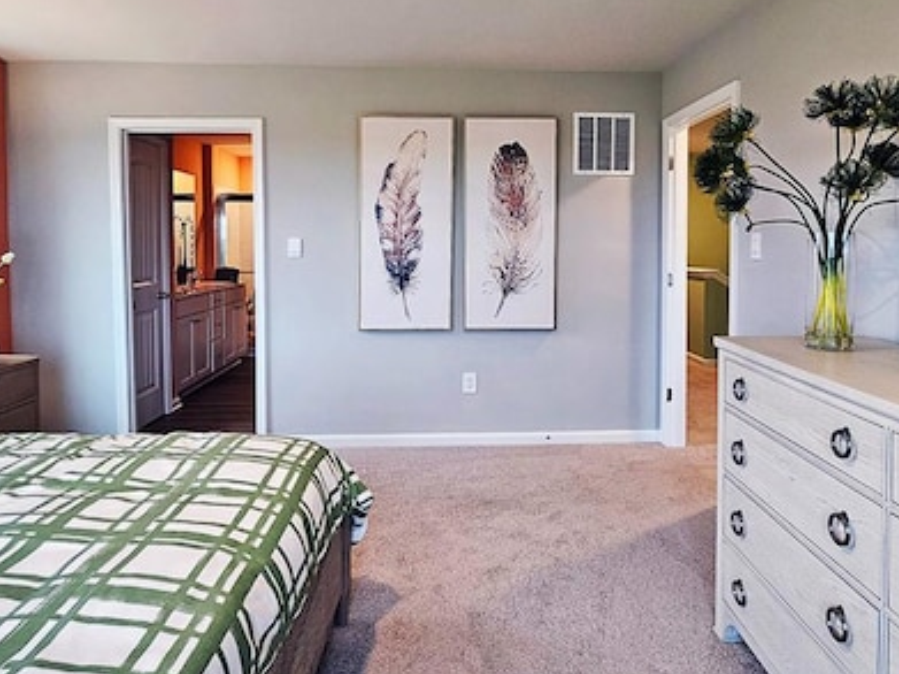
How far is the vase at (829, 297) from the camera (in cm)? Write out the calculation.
Edges: (828, 256), (828, 350)
Physical size ~ 26.1 cm
Size in pixels = 350 - 256 = 94 px
Focal length ~ 580 px
Depth = focal length * physical size / size in pixels = 580 * 26.1 / 94 = 161.0 cm
